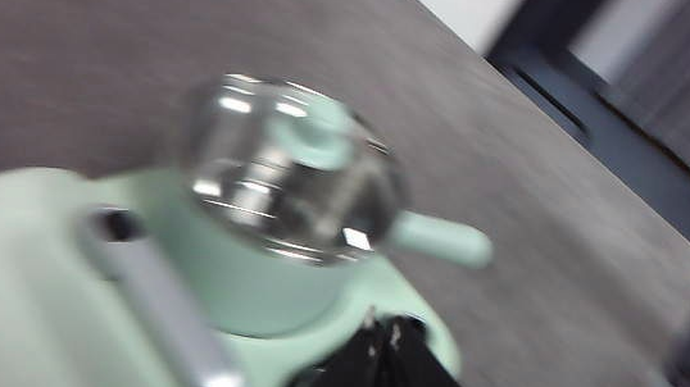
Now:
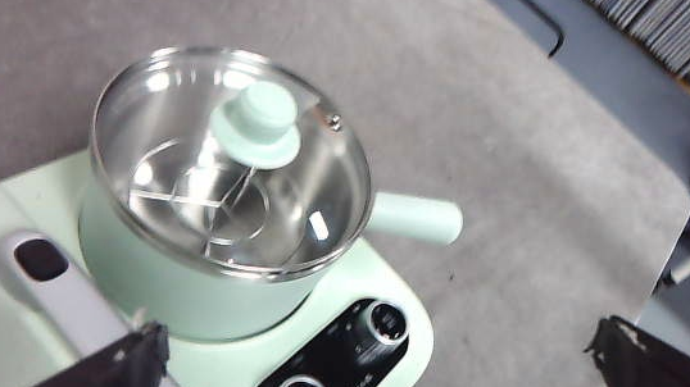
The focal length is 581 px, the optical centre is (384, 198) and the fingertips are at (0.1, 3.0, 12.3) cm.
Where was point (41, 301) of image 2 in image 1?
[118, 264]
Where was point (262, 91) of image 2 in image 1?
[322, 106]
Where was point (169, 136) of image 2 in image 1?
[231, 155]
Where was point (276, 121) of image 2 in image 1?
[335, 128]
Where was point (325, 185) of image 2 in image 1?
[362, 201]
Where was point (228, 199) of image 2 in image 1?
[277, 213]
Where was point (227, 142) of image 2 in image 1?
[285, 147]
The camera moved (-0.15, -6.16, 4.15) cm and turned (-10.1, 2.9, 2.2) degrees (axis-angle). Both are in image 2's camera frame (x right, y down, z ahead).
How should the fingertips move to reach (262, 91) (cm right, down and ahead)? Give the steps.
In image 1: (322, 106)
Lens distortion: small
Corrected for the turn = (322, 106) rotated by (10.1, -2.9, -2.2) degrees = (283, -1)
Disparity in y = -1 − 91 = -92 px
Pixels from centre = -1 − 198 = -199 px
Depth = (focal length × move down − pixels from centre × move ahead) ÷ disparity = (581 × (-6.16) − (-199) × 4.15) ÷ (-92) = (-3578.96 − (-825.85)) ÷ (-92) = -2753.11 ÷ (-92) = 29.9 cm
Right of the camera = (x − centre x) × depth ÷ focal length = (262 − 384) × 29.9 ÷ 581 = -6.3 cm
Down from the camera = (y − centre y) × depth ÷ focal length = (91 − 198) × 29.9 ÷ 581 = -5.5 cm
From the fingertips = (right, down, depth) − fingertips = (-6.3, -5.5, 29.9) − (0.1, 3.0, 12.3) = (-6.4, -8.5, 17.6) cm
Would closing now pinch that exact spot? no
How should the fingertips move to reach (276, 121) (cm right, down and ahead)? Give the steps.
In image 1: (335, 128)
Lens distortion: small
Corrected for the turn = (335, 128) rotated by (10.1, -2.9, -2.2) degrees = (298, 23)
Disparity in y = 23 − 121 = -98 px
Pixels from centre = 23 − 198 = -175 px
Depth = (focal length × move down − pixels from centre × move ahead) ÷ disparity = (581 × (-6.16) − (-175) × 4.15) ÷ (-98) = (-3578.96 − (-726.25)) ÷ (-98) = -2852.71 ÷ (-98) = 29.1 cm
Right of the camera = (x − centre x) × depth ÷ focal length = (276 − 384) × 29.1 ÷ 581 = -5.4 cm
Down from the camera = (y − centre y) × depth ÷ focal length = (121 − 198) × 29.1 ÷ 581 = -3.9 cm
From the fingertips = (right, down, depth) − fingertips = (-5.4, -3.9, 29.1) − (0.1, 3.0, 12.3) = (-5.5, -6.9, 16.8) cm
Would closing now pinch that exact spot? no
